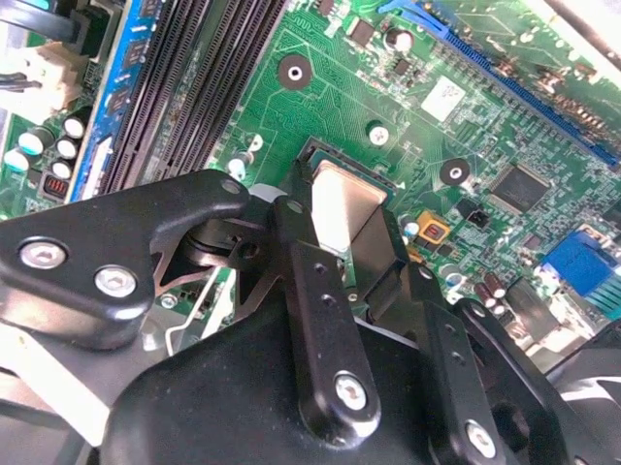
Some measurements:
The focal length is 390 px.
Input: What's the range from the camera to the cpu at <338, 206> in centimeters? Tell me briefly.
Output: Maybe 15.0 cm.
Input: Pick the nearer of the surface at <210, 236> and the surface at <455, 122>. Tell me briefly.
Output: Going with the surface at <210, 236>.
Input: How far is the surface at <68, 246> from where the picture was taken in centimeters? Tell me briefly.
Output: Looks like 6.9 cm.
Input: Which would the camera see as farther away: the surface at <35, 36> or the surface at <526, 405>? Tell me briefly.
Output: The surface at <35, 36> sits farther back.
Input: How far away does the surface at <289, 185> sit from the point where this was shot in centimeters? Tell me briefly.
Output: It's about 13.3 cm away.
